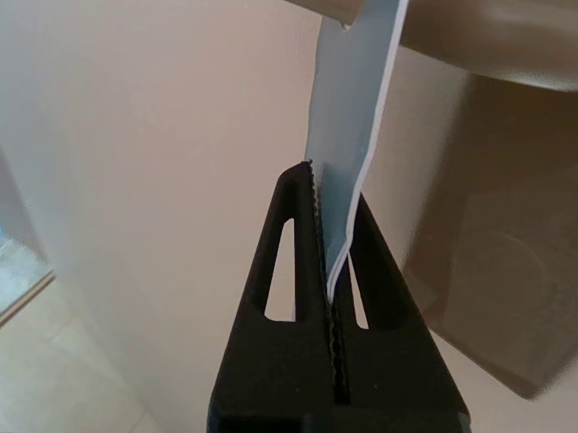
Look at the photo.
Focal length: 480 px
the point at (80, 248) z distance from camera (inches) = 31.5
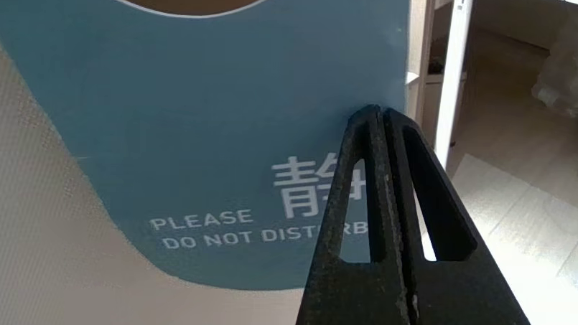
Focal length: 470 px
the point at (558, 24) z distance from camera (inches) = 71.3
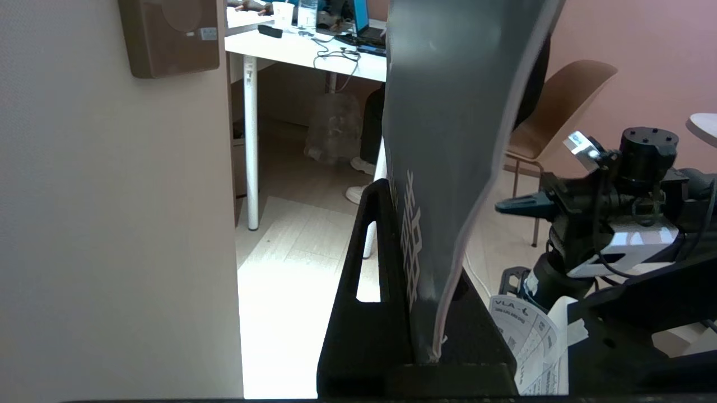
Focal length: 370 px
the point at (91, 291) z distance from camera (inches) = 12.6
